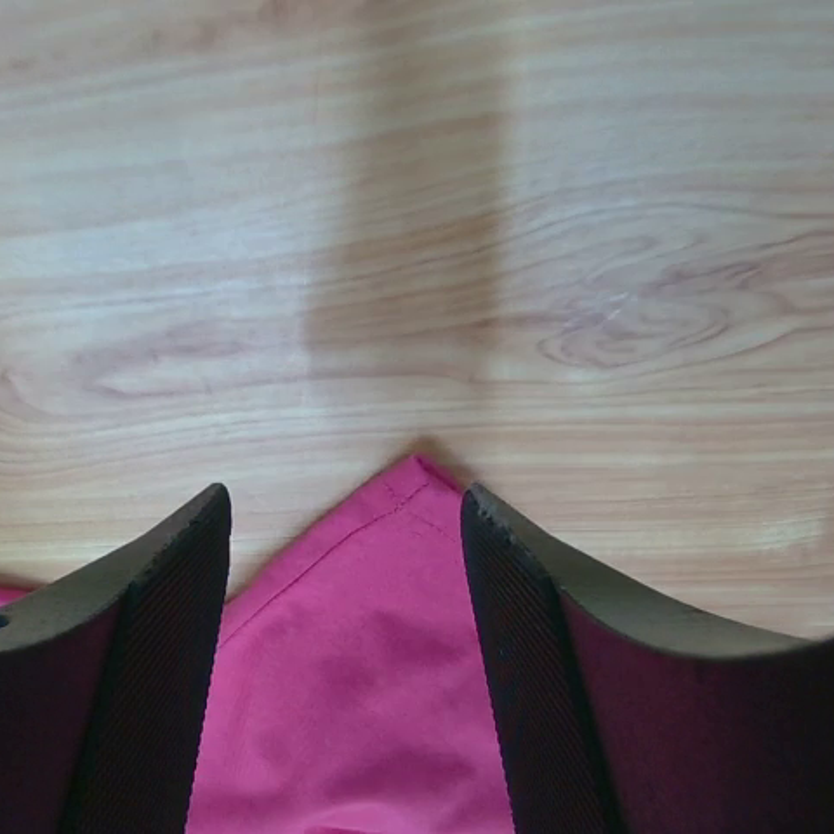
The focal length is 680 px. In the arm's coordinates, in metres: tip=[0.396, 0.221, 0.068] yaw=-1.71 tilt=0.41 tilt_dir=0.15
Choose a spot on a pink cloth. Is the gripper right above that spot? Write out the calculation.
Pink cloth: pixel (350, 725)
Going straight down, the gripper lands at: (368, 413)
Offset right in the picture: about -0.005 m
Offset up in the picture: about -0.125 m
Picture right, in the arm's axes = (cos(yaw), sin(yaw)) = (cos(-1.71), sin(-1.71)) = (-0.139, -0.990)
Picture up, in the arm's axes = (-sin(yaw), cos(yaw)) = (0.990, -0.139)
Move = offset right * picture right + offset up * picture up = -0.005 * (-0.139, -0.990) + (-0.125) * (0.990, -0.139) = (-0.123, 0.022) m
New position = tip + move = (0.396, 0.221) + (-0.123, 0.022) = (0.273, 0.243) m
Length of the move = sqrt((-0.123)^2 + 0.022^2) = 0.125 m
Lined up (within 0.02 m)? 0.125 >= 0.02, so no
